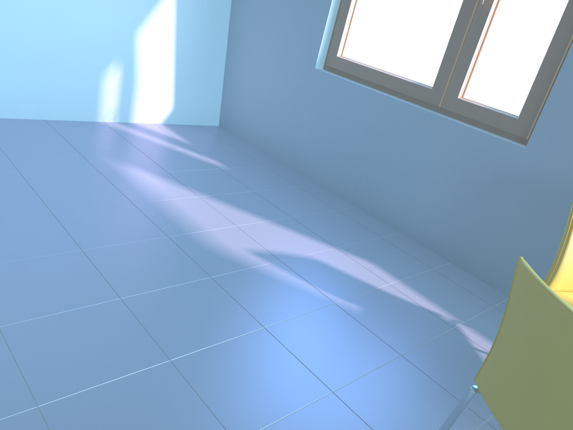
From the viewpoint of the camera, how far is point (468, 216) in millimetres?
2624

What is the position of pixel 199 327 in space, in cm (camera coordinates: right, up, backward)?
(-30, -39, -173)

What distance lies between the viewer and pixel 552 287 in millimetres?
1789

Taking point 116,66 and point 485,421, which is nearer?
point 485,421

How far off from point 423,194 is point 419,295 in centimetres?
71

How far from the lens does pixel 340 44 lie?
3190 mm

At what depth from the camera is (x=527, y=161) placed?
237 cm

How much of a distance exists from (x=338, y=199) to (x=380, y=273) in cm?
90

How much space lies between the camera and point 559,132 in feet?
7.41

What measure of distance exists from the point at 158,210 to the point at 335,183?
4.16 ft

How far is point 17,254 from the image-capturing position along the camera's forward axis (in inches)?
73.2

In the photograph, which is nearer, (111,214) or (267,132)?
(111,214)

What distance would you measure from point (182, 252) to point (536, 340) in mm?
1483

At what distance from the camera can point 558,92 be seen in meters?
2.24

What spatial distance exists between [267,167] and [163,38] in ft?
3.95

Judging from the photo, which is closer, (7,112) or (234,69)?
(7,112)

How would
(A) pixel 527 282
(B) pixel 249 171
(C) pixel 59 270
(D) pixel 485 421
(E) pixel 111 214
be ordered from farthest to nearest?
1. (B) pixel 249 171
2. (E) pixel 111 214
3. (C) pixel 59 270
4. (D) pixel 485 421
5. (A) pixel 527 282

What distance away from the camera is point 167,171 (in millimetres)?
2965

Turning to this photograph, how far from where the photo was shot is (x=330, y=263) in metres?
2.38

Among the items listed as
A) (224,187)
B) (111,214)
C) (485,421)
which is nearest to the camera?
(485,421)

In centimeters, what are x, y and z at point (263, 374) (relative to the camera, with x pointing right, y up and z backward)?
(-7, -51, -159)

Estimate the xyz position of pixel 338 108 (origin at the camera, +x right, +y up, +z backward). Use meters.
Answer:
(0.33, 0.68, -3.19)

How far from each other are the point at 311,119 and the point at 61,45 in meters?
1.66
